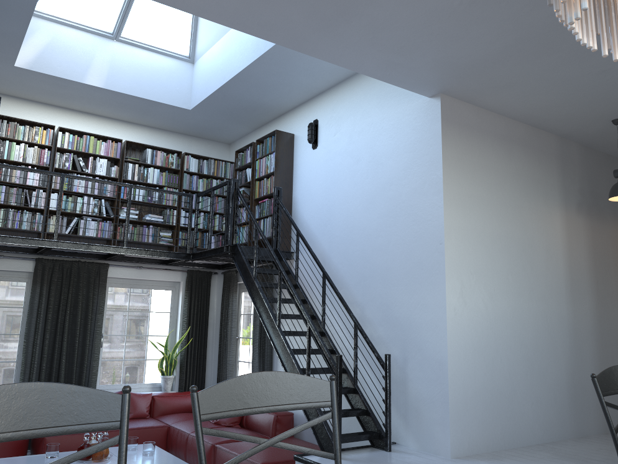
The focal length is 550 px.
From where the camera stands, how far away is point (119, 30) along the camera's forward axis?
7078 millimetres

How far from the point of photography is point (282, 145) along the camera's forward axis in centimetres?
733

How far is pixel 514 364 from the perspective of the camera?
5395 millimetres

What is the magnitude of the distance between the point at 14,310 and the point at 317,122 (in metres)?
4.64

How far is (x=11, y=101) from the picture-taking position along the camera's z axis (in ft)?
24.1

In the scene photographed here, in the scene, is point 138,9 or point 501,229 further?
point 138,9

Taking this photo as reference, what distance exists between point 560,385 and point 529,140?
8.56 ft

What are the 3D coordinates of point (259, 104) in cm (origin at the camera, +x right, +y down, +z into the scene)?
(-67, -174, 743)

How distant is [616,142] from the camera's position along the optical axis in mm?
6567

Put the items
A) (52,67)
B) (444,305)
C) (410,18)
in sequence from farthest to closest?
1. (52,67)
2. (444,305)
3. (410,18)

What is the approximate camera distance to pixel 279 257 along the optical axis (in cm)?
683

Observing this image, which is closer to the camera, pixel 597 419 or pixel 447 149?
pixel 447 149

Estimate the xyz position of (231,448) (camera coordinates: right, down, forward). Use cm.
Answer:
(-79, 221, 573)

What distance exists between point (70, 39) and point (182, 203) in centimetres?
269

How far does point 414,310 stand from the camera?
5276 mm

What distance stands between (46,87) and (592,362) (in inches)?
291

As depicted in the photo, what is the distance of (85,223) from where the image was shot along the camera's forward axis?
7.46 m

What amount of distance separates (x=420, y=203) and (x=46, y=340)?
509cm

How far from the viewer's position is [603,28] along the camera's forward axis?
4.05 ft

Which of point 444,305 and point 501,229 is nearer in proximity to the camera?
point 444,305

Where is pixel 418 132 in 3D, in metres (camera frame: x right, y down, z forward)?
(1.09, -1.00, 5.49)

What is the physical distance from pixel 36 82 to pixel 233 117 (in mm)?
2584

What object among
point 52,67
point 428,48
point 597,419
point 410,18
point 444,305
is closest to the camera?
point 410,18
